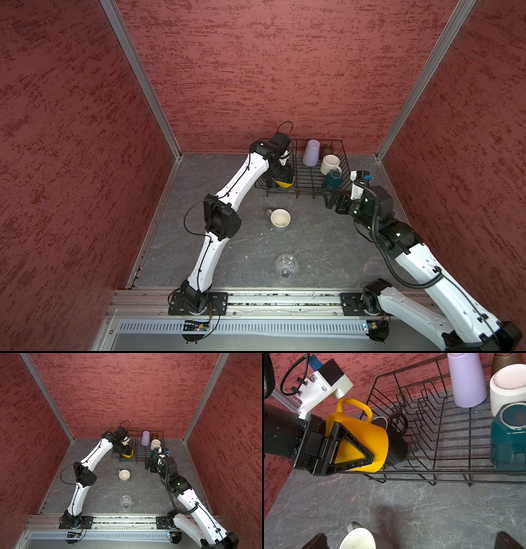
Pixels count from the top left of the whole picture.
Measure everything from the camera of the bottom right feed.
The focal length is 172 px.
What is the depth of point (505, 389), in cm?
32.4
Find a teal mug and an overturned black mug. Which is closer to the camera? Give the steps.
Teal mug: pixel (516, 437), depth ≈ 24.6 cm
Overturned black mug: pixel (397, 451), depth ≈ 42.9 cm
Depths: 24.6 < 42.9
Closer to the camera: teal mug
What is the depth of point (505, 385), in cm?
33.1
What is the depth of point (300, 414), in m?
0.23
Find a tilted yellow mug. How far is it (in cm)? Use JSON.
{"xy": [370, 445], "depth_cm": 27.5}
